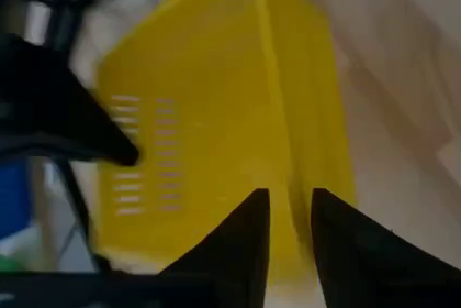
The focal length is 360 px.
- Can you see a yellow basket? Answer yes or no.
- yes
